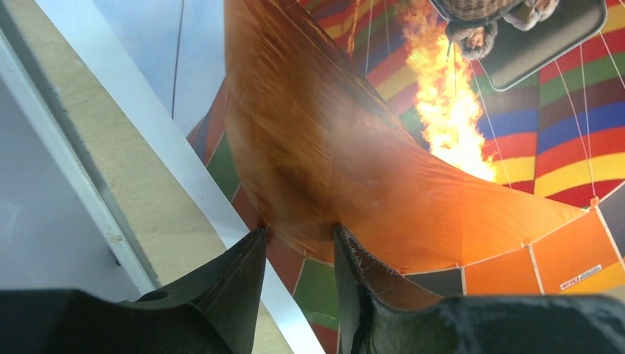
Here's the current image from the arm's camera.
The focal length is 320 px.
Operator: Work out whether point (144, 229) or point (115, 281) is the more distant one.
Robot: Point (115, 281)
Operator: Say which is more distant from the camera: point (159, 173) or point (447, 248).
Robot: Point (447, 248)
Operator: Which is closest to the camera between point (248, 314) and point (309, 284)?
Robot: Point (248, 314)
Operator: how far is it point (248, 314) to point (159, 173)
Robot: 7.0 centimetres
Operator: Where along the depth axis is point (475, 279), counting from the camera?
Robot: 17.2 centimetres
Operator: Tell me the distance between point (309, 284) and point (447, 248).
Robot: 7.4 centimetres
